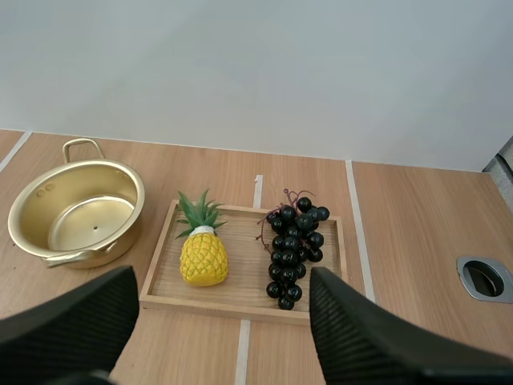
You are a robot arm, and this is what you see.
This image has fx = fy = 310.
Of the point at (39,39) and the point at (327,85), the point at (327,85) is lower.
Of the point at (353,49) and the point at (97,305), the point at (353,49) is lower.
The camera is 40.5 cm above the table.
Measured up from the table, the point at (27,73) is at 12.7 cm.
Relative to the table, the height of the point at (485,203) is 0.0 cm.
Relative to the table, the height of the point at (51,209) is 3.7 cm.
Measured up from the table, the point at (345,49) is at 20.7 cm.
